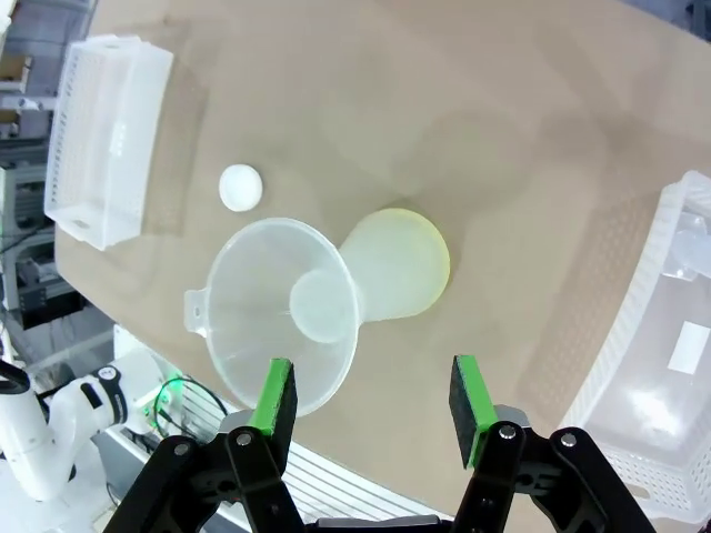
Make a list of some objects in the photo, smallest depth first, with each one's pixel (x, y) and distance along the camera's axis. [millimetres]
- white plastic basket: [651, 419]; 317 mm
- white round cap: [240, 187]; 438 mm
- white plastic basket: [111, 90]; 514 mm

